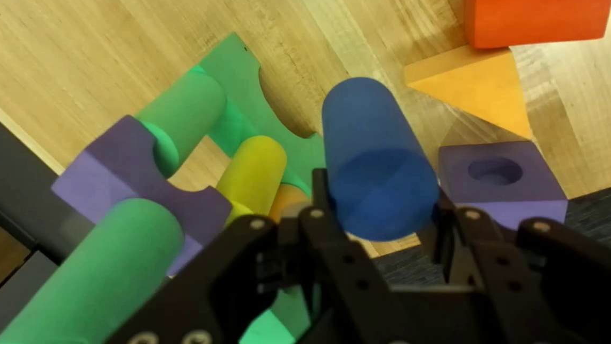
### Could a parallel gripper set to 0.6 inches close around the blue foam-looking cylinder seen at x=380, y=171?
no

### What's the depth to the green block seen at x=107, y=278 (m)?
Its depth is about 0.143 meters.

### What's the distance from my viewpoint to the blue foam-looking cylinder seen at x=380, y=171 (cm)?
It's roughly 13.8 centimeters from the lens.

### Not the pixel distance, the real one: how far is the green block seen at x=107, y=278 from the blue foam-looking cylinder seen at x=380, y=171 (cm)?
About 10.6 centimeters, straight-line.

